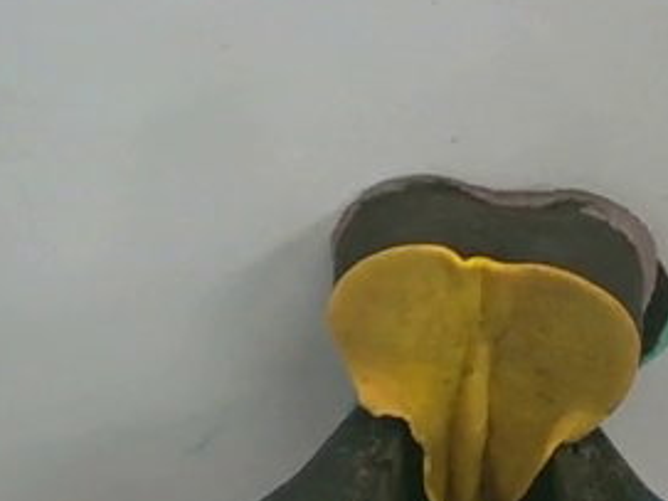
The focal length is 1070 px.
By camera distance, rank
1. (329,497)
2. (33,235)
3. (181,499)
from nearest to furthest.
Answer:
1. (329,497)
2. (33,235)
3. (181,499)

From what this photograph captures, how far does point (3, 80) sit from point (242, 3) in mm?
26

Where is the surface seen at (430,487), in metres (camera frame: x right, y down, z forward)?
(0.012, 0.028, 0.124)

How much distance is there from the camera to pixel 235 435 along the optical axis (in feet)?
0.506

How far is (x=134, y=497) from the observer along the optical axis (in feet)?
0.529

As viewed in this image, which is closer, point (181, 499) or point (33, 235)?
point (33, 235)

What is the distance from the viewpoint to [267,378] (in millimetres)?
147

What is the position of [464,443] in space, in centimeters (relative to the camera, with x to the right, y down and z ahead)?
(1.5, 2.2, 12.2)

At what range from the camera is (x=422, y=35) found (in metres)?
0.114

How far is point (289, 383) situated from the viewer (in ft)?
0.484

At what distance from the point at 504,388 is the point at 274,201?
0.035 m

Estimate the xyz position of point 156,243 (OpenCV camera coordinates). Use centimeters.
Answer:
(-2.0, -0.1, 13.1)

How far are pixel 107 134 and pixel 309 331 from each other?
0.125ft

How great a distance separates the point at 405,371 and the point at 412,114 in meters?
0.029

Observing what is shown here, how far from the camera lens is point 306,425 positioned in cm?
15.3

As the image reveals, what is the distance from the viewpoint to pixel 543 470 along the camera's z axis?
0.121 m

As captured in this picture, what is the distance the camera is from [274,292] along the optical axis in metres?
0.137

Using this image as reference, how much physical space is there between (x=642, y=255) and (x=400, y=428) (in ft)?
0.117

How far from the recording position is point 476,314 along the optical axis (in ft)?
0.390

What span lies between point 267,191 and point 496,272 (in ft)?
0.094

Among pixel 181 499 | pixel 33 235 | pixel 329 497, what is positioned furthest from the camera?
pixel 181 499

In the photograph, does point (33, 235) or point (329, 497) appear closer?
point (329, 497)
